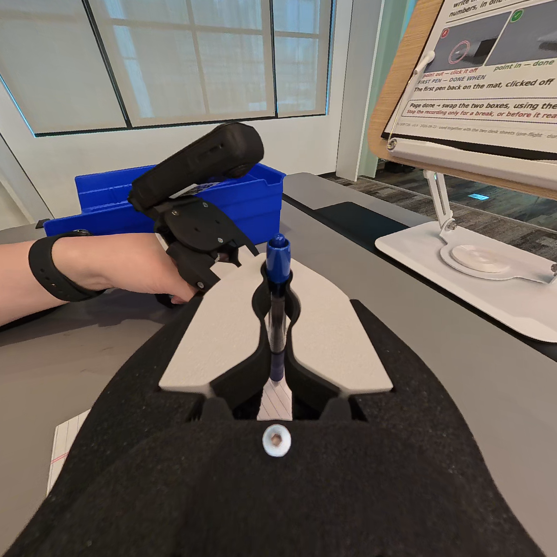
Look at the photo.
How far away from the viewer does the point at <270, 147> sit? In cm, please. That's 285.4 centimeters.
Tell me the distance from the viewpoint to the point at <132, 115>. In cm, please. 216.4 centimeters, roughly.
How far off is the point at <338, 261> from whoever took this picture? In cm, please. Somewhere near 33.6 centimeters.
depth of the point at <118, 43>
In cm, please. It's roughly 191.1 centimeters from the lens.
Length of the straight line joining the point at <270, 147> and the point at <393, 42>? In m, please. That's roughly 1.718 meters.
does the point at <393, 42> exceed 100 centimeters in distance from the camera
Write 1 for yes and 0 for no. 1
